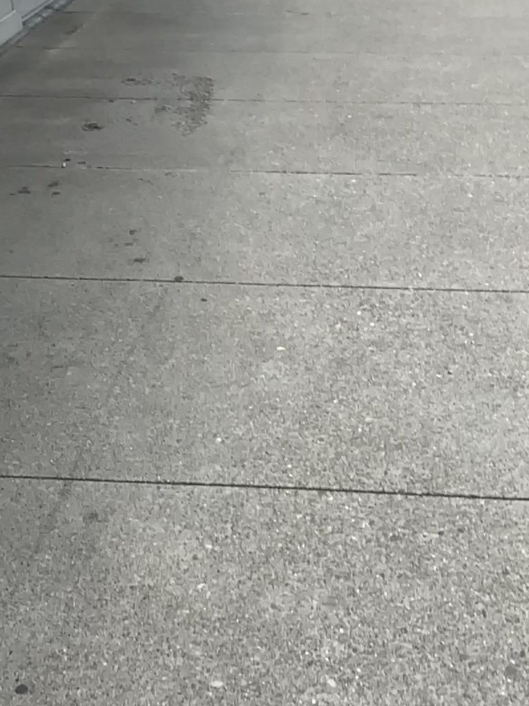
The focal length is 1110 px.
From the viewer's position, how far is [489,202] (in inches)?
162

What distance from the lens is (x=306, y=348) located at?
3115mm

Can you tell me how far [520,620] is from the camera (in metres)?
2.10

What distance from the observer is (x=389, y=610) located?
7.06 ft

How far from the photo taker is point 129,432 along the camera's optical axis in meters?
2.76

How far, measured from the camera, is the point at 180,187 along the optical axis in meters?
4.34

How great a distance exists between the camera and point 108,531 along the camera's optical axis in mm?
2402

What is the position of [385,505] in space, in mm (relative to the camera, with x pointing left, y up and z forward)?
(-266, -335, 2445)

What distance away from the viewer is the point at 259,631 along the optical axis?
6.93ft

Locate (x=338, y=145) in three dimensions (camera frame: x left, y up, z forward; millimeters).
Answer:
(-316, 893, 4734)

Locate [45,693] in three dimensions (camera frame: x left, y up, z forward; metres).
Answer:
(0.38, -0.59, 1.98)

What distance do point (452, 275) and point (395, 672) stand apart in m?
1.78

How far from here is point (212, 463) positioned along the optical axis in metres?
2.62
